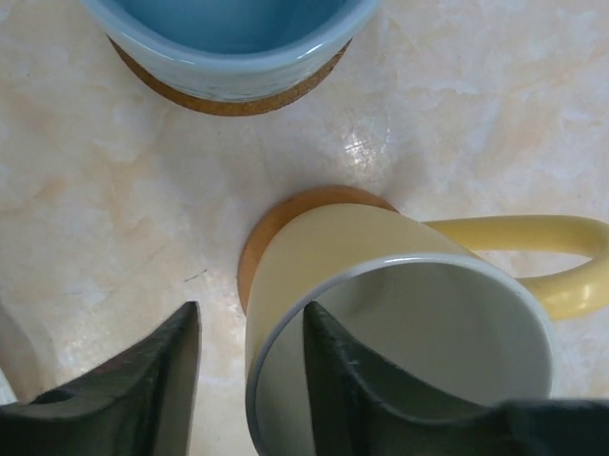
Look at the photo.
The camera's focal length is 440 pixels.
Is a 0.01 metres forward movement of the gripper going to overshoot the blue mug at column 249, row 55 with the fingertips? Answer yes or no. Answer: no
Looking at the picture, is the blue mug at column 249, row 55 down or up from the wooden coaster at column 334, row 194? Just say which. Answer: up
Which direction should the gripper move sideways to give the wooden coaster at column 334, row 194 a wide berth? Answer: left
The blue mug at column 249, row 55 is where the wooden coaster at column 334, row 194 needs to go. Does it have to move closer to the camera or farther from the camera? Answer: closer
